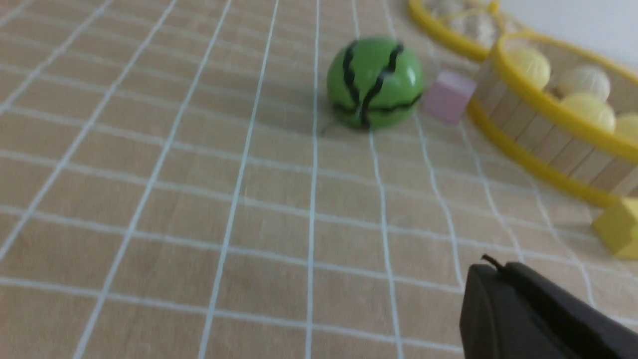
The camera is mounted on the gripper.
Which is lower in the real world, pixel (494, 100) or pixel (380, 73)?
pixel (494, 100)
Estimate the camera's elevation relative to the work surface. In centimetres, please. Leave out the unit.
19.2
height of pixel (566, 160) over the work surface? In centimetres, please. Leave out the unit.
2.6
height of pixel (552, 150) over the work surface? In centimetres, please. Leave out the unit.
2.7
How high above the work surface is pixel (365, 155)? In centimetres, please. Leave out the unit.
0.0
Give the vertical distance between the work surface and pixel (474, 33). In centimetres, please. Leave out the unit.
1.8
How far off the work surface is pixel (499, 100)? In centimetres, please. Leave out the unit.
3.3
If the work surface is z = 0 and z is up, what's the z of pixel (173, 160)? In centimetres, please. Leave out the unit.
0.0
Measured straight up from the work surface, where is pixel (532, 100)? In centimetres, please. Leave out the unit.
5.2
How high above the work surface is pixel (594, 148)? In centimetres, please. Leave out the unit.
4.7
